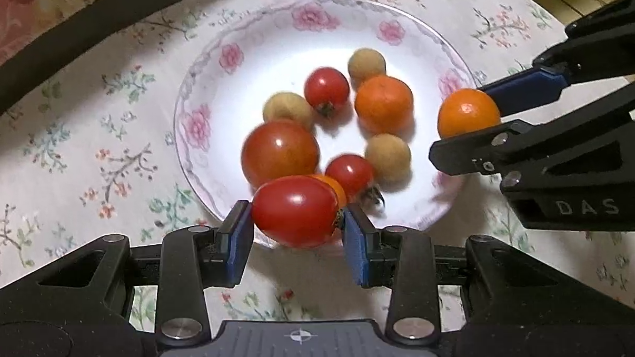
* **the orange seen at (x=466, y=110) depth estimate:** 6 inches
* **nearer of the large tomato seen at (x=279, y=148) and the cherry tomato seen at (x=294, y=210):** The cherry tomato
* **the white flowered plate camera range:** 11 inches
